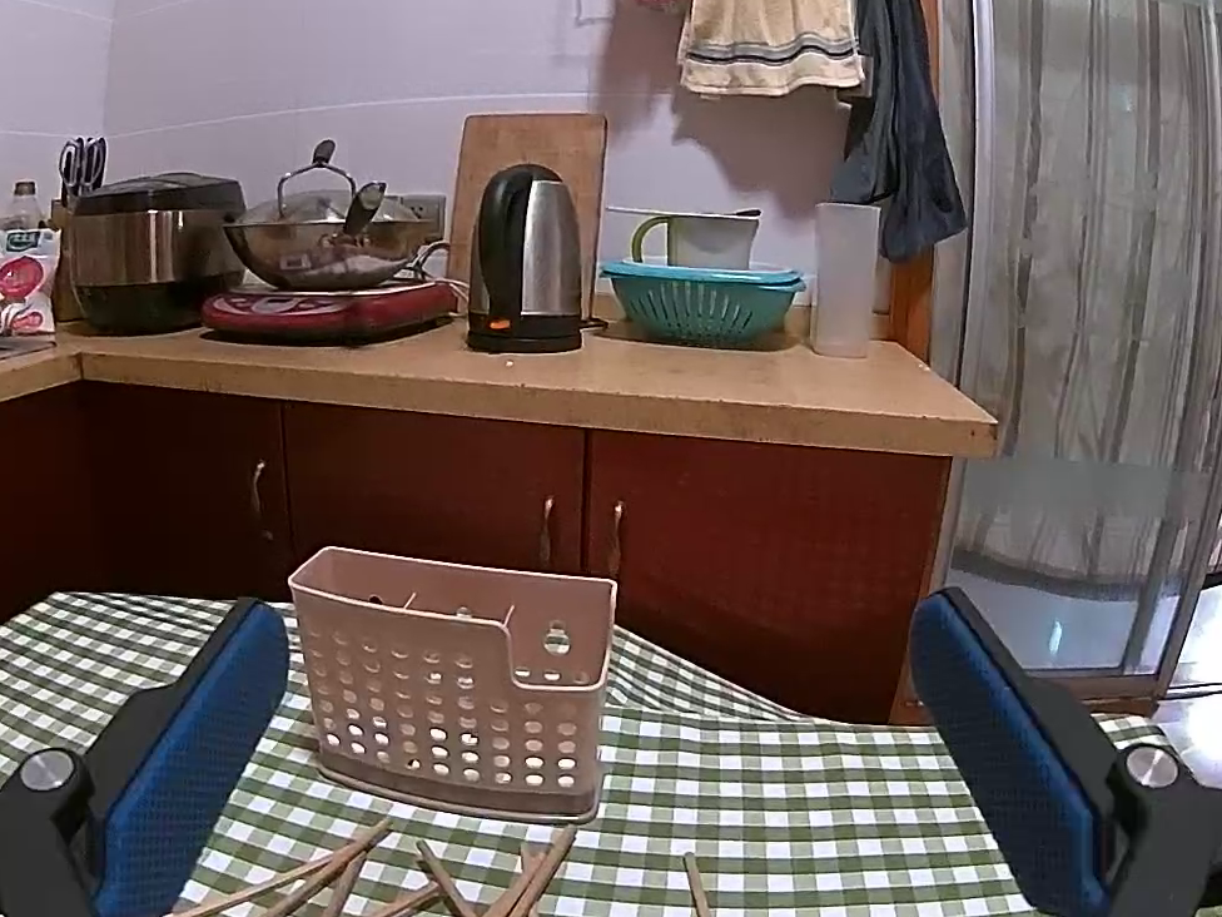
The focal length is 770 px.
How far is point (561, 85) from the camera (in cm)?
126.2
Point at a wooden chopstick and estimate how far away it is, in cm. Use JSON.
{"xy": [703, 912], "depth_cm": 34.1}
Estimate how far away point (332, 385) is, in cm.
80.7
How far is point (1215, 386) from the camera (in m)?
1.24
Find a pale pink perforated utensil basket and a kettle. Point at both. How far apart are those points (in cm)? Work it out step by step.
Pale pink perforated utensil basket: pixel (452, 680), depth ~ 39.7 cm
Kettle: pixel (528, 238), depth ~ 91.4 cm
Gap across the image ~ 34.3 cm
Depth gap = 91.4 - 39.7 = 51.7 cm
Straight-line distance = sqrt(gap across the image**2 + depth gap**2) = sqrt(34.3**2 + 51.7**2) = 62.0 cm
